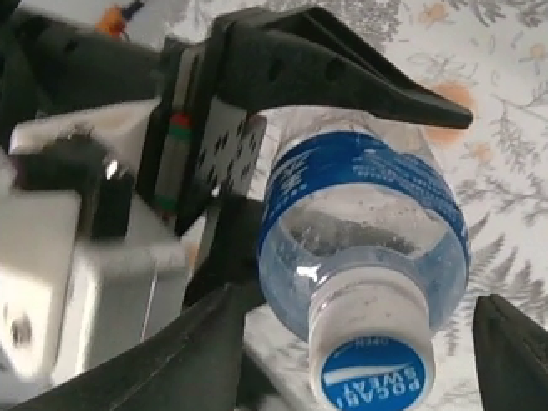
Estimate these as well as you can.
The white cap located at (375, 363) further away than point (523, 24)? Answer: No
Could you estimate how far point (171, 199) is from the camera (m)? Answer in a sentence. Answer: From the lens, point (171, 199) is about 0.200 metres away.
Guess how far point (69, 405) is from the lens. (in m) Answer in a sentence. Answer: From the viewpoint of this photo, point (69, 405) is 0.085 metres away.
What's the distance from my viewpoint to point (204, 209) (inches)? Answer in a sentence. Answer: The range from the camera to point (204, 209) is 8.9 inches.
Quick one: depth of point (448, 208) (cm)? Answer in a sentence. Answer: From where the picture was taken, point (448, 208) is about 18.0 centimetres away.
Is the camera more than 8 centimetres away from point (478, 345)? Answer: Yes
